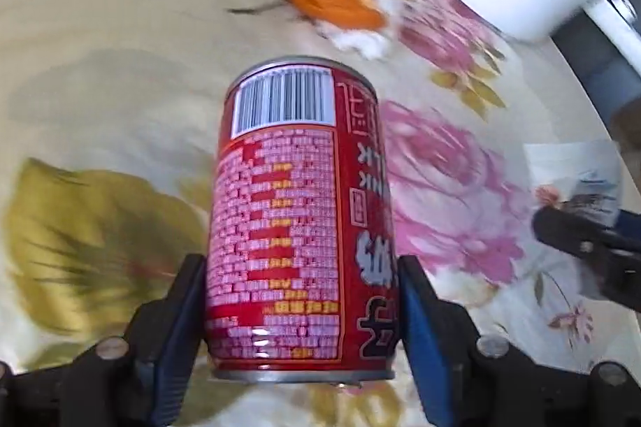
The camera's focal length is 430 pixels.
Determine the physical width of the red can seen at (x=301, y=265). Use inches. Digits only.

1.7

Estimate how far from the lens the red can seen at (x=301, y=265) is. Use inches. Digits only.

3.5

